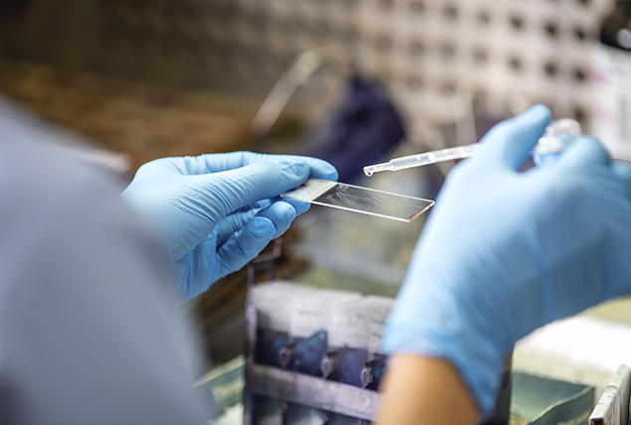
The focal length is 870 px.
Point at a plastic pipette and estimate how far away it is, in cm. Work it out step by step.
Pixel: (459, 152)
Edges: (364, 170), (580, 132)
Size in pixels = √((580 − 364)² + (170 − 132)²) = 219 px
Real size ≈ 10.5 cm
Depth = focal length × real size / size in pixels = 870 × 10.5 / 219 = 41.7 cm
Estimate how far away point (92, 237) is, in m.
0.284
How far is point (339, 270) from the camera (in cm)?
63.5
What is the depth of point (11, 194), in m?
0.281
